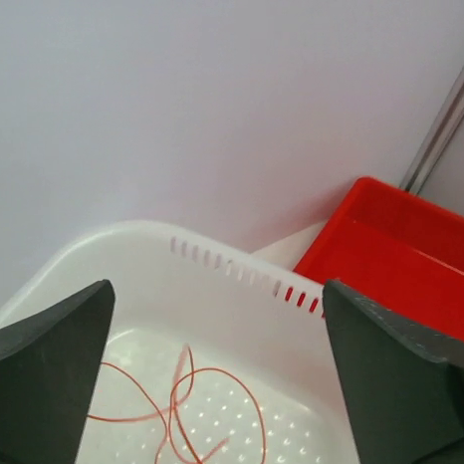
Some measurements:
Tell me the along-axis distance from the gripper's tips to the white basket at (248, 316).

About 4.4 inches.

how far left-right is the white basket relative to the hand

Right: 1.2 inches.

